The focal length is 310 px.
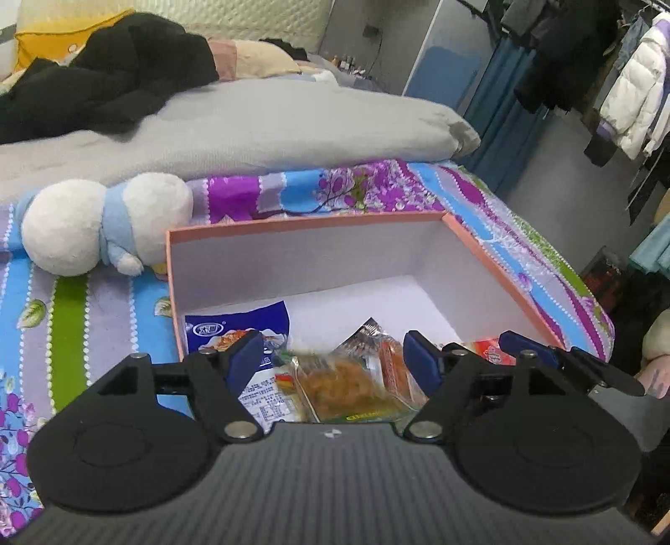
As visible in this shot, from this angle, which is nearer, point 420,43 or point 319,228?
point 319,228

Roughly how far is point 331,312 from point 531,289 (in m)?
0.43

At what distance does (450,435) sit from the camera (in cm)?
5.8

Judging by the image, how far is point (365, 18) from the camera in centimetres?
158.4

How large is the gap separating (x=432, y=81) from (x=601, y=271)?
1415mm

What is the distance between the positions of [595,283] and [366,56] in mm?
1967

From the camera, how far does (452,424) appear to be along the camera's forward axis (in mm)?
61

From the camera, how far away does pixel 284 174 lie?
1.516 ft

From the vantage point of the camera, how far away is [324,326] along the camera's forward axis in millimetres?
359

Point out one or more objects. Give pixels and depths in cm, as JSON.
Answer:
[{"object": "floral bedsheet", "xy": [104, 318], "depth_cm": 27.0}]

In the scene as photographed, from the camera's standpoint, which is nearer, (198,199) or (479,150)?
(198,199)

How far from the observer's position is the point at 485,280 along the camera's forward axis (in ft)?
1.16

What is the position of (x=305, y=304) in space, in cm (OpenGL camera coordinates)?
(-3.4, -5.0, -37.2)

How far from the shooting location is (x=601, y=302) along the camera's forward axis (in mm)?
1214

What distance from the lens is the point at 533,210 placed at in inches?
77.72

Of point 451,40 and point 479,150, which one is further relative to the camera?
point 479,150

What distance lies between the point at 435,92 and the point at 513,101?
785 millimetres

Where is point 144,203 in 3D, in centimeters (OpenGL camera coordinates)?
(-19.9, 6.2, -28.2)
